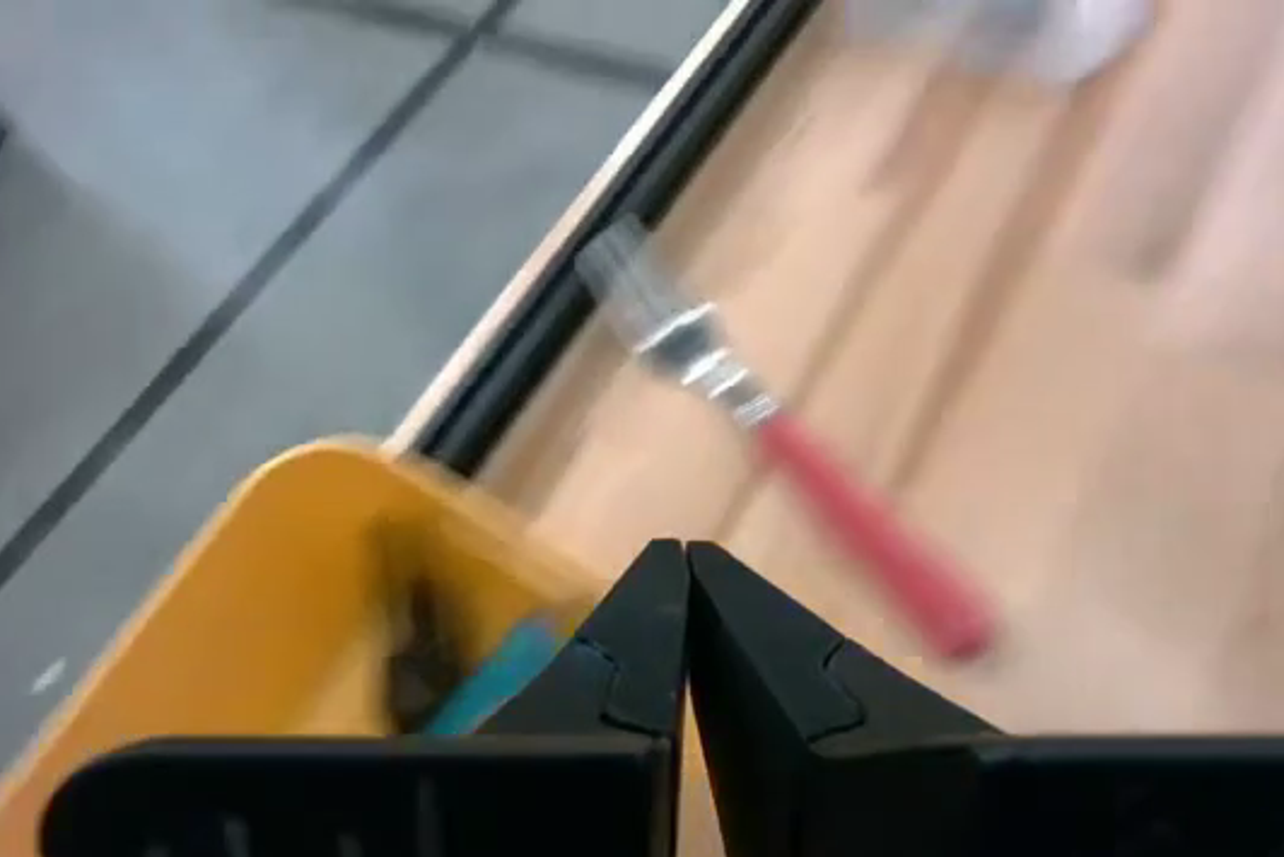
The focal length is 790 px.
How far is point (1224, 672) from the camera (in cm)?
20.9
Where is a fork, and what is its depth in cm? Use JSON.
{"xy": [664, 324], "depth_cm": 30.3}
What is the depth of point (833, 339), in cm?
28.6
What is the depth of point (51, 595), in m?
1.459
